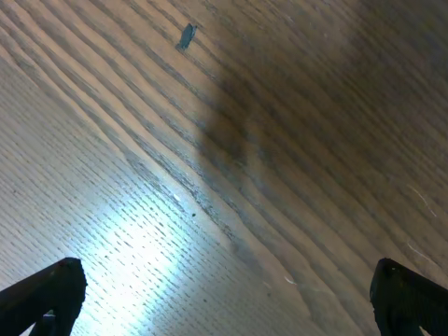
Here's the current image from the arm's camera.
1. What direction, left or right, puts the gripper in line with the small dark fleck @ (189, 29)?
Left
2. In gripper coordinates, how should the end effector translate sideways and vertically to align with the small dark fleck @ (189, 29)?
Left 0.017 m, then up 0.068 m
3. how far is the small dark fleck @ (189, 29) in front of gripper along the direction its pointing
About 0.109 m
